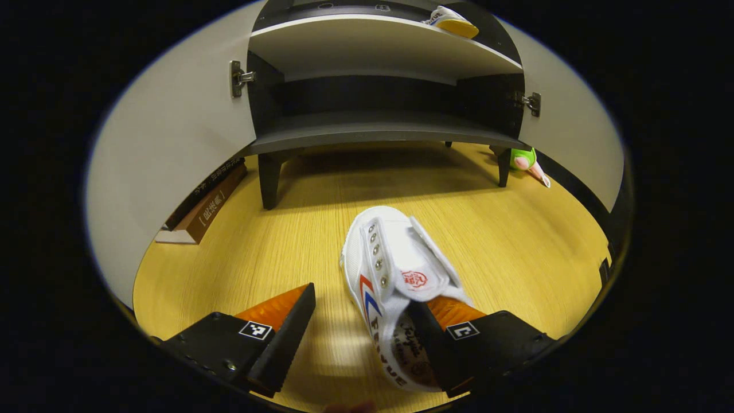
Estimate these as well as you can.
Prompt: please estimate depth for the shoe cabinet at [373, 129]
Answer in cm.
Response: Close to 19.4 centimetres.

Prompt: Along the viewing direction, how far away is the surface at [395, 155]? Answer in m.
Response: Its depth is about 0.408 metres.

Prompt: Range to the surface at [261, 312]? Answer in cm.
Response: Roughly 8.7 centimetres.

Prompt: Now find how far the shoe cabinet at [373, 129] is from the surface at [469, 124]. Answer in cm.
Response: About 21.4 centimetres, straight-line.

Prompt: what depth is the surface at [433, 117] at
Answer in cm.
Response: I'd say 28.9 centimetres.

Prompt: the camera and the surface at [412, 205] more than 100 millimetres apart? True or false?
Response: true

